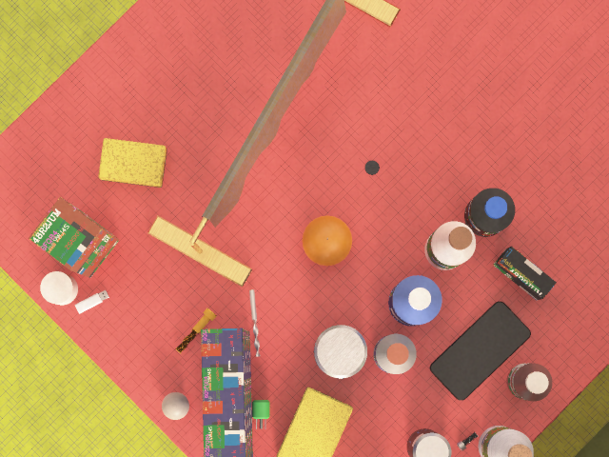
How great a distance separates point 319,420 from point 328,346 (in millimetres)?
128

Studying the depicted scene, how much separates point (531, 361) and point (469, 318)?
10.9 centimetres

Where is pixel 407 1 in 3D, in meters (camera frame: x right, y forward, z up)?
(0.153, 2.307, 0.337)

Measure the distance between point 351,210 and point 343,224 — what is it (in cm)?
5.7

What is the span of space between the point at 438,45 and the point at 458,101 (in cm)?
8.9

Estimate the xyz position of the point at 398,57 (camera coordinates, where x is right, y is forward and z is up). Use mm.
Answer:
(139, 2300, 253)

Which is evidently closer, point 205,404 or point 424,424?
point 205,404

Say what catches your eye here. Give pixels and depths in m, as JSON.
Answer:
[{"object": "cylinder", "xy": [59, 288], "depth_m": 2.219}, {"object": "ball", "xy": [175, 406], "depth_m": 2.218}]

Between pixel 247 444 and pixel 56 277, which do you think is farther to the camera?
pixel 56 277

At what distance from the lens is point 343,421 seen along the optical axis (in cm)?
221.7

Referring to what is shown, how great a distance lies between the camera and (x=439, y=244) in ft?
6.951

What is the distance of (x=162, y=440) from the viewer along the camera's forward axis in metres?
3.053

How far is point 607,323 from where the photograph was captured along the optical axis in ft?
7.439

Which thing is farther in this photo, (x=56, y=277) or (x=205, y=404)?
(x=56, y=277)

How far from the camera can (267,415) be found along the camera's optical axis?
2226mm

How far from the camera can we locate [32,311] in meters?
3.073

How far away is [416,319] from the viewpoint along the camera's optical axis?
7.030 feet

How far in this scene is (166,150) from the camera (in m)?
2.274
